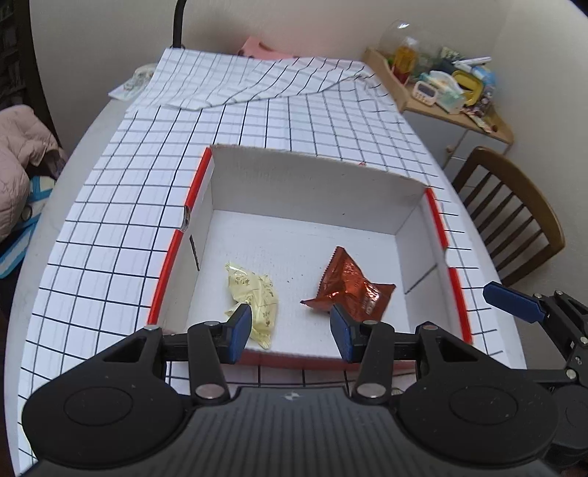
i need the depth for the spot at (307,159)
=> roughly 0.303 metres
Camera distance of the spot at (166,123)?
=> roughly 0.471 metres
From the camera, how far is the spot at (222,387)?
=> roughly 0.062 metres
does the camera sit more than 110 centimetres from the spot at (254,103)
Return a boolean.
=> false
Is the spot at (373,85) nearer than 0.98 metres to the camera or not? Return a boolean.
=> true
